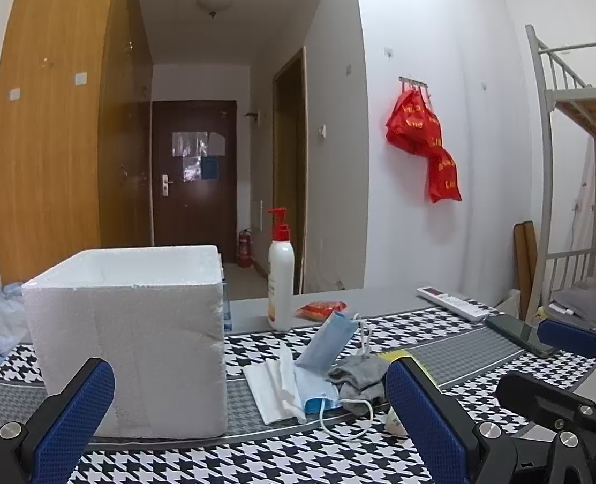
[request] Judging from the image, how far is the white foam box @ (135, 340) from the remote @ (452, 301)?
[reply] 60.7cm
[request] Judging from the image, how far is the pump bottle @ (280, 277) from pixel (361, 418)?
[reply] 25.9cm
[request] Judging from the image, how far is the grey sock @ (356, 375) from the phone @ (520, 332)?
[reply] 36.9cm
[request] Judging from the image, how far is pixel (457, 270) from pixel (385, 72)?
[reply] 122.0cm
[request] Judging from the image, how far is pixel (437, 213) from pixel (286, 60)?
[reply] 181.3cm
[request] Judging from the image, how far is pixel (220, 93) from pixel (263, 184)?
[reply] 137.5cm
